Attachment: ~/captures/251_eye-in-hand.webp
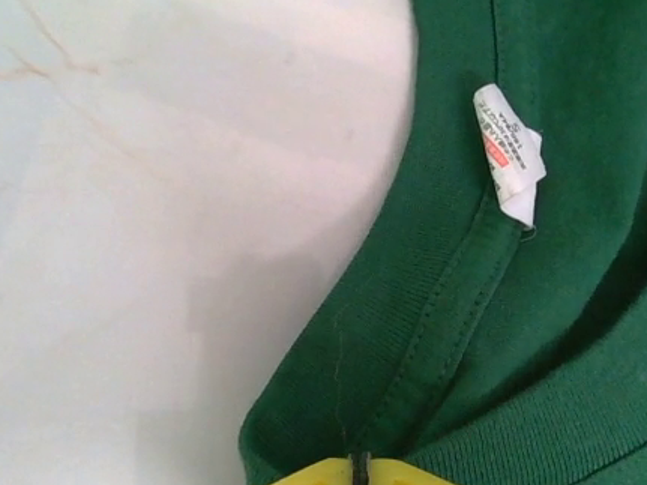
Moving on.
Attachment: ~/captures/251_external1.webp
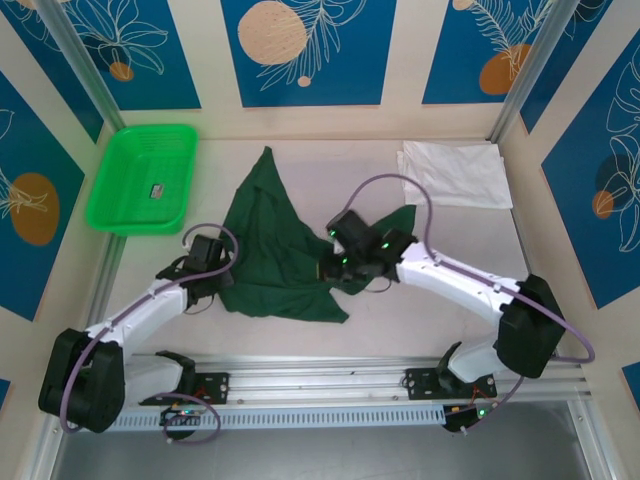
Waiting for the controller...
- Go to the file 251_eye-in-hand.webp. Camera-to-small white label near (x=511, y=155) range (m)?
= 0.13
